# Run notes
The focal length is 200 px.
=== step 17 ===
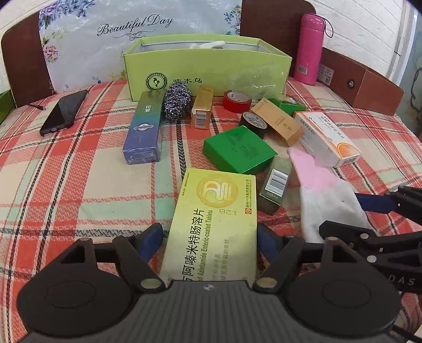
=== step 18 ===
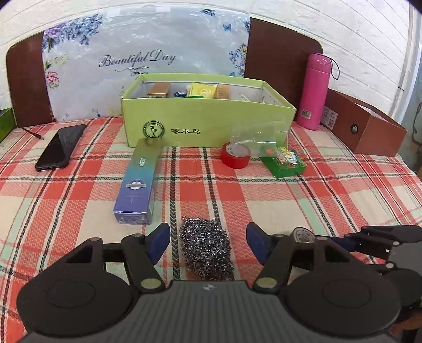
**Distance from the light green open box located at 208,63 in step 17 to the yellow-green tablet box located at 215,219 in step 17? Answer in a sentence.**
It's about 24.3 centimeters.

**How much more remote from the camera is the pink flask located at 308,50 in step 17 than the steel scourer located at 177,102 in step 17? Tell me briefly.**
Close to 11.1 centimeters.

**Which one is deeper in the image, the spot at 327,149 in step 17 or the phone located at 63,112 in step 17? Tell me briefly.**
Looks like the phone located at 63,112 in step 17.

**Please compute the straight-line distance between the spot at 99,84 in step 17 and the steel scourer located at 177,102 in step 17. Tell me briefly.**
Somewhere around 27.7 centimeters.

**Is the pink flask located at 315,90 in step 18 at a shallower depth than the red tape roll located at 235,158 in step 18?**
no

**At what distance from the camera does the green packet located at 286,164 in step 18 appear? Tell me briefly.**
29.2 centimeters, roughly.

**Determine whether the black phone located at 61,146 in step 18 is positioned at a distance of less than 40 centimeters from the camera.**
yes

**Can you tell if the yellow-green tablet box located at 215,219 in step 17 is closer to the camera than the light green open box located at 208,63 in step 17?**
yes

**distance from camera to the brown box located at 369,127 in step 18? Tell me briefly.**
Estimated at 33.0 centimeters.

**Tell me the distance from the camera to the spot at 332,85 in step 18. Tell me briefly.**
About 45.2 centimeters from the camera.

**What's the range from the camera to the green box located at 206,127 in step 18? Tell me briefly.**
29.7 centimeters from the camera.

